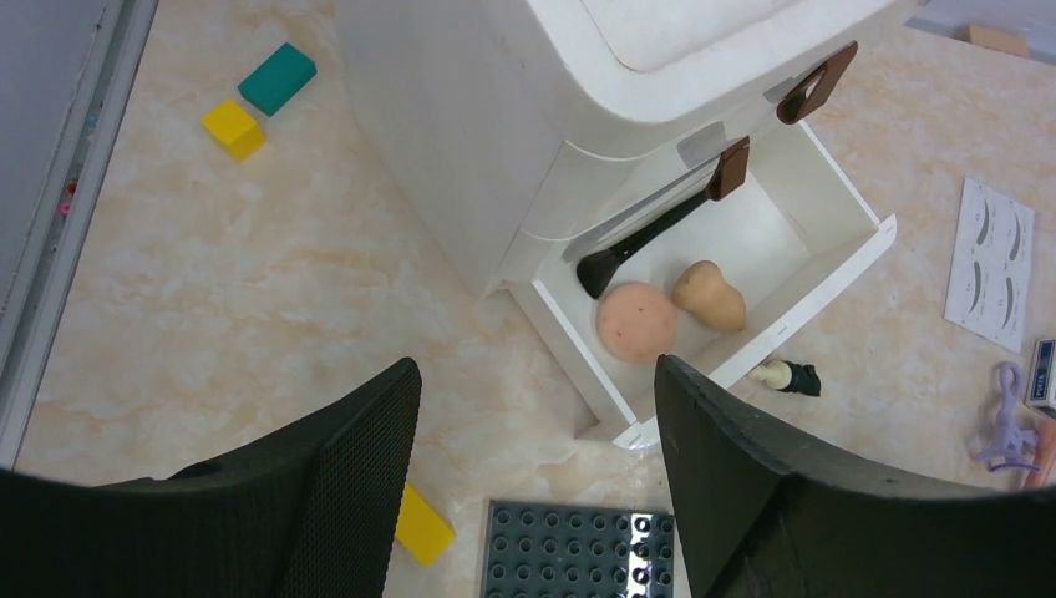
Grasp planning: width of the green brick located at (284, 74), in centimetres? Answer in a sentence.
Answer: The true width of the green brick located at (284, 74) is 2.9 centimetres.
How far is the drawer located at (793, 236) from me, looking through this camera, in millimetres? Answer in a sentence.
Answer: The distance from the camera to the drawer located at (793, 236) is 440 millimetres.
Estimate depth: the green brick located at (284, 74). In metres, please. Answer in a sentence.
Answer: Relative to the camera, the green brick located at (284, 74) sits at a depth of 0.375 metres.
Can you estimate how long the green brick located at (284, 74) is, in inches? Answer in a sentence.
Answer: The physical length of the green brick located at (284, 74) comes to roughly 2.0 inches.
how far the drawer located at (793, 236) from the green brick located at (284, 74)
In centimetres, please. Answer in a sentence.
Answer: Going straight from the drawer located at (793, 236) to the green brick located at (284, 74) covers 40.8 centimetres.
